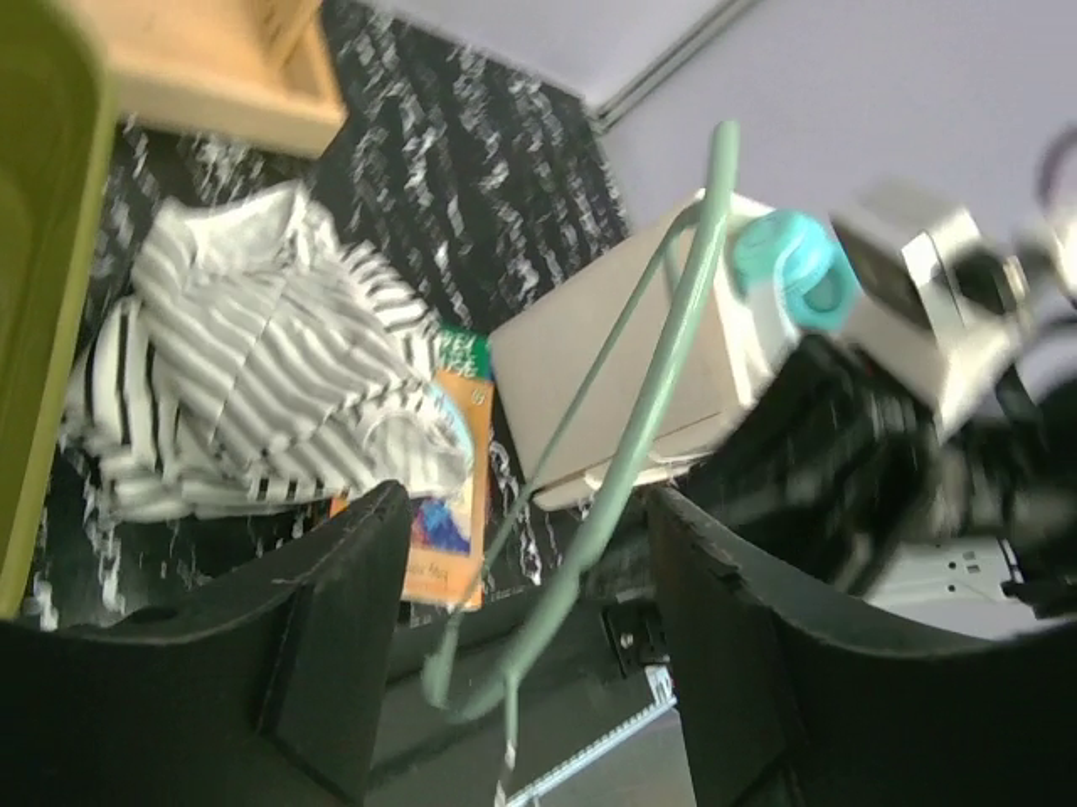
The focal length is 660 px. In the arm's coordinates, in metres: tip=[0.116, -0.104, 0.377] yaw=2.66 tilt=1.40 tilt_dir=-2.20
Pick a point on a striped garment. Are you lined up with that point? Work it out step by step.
Striped garment: pixel (259, 377)
Where the gripper would land, going straight down: (140, 649)
Gap right in the picture ~ 0.016 m
Gap up in the picture ~ 0.174 m
Picture right, in the arm's axes = (cos(yaw), sin(yaw)) = (cos(2.66), sin(2.66)) = (-0.886, 0.463)
Picture up, in the arm's axes = (-sin(yaw), cos(yaw)) = (-0.463, -0.886)
Move = gap right * picture right + gap up * picture up = 0.016 * (-0.886, 0.463) + 0.174 * (-0.463, -0.886) = (-0.095, -0.147) m
New position = tip + move = (0.116, -0.104) + (-0.095, -0.147) = (0.021, -0.251) m
Length of the move = sqrt((-0.095)**2 + (-0.147)**2) = 0.175 m
Lined up (within 0.02 m)? 0.175 >= 0.02, so no
